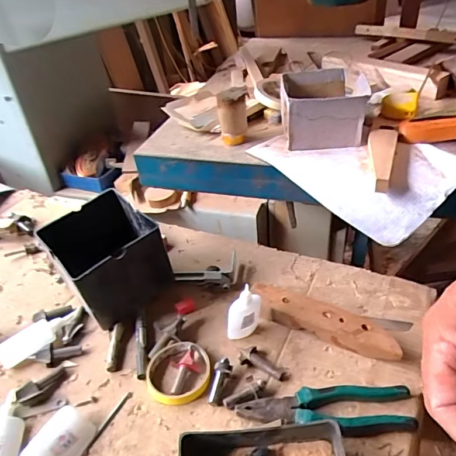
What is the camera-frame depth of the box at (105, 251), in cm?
63.3
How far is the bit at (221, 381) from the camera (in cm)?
52.3
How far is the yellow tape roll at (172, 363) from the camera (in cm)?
54.2
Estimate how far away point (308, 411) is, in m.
0.476
